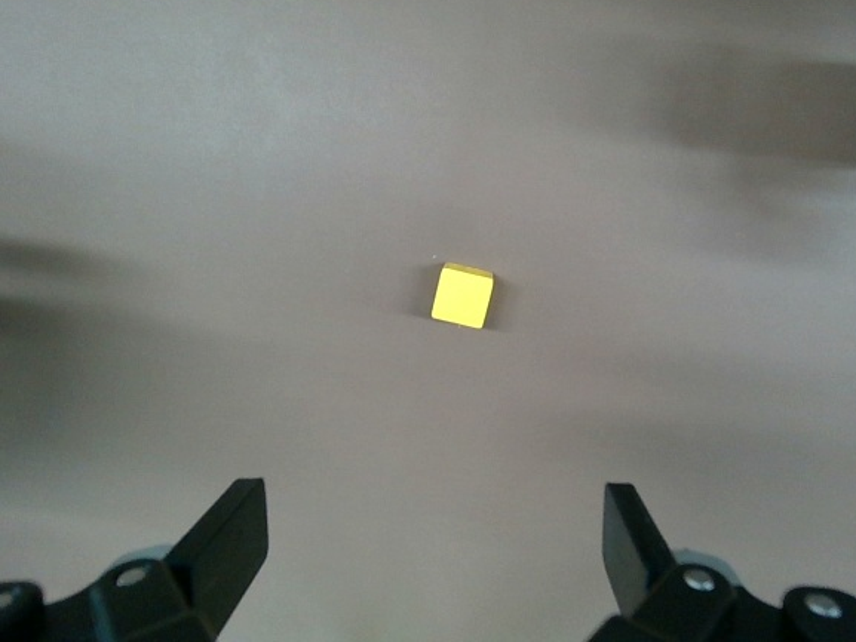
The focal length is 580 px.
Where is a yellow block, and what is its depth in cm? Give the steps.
Location: (463, 294)
Edges: (456, 324), (469, 267)
Apparent size = √((469 − 456)² + (324 − 267)²) = 58 px
True size ≈ 5.4 cm
Depth = focal length × true size / apparent size = 580 × 5.4 / 58 = 54.0 cm
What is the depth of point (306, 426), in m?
0.613
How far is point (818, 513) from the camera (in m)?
0.617
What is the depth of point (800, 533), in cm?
62.1
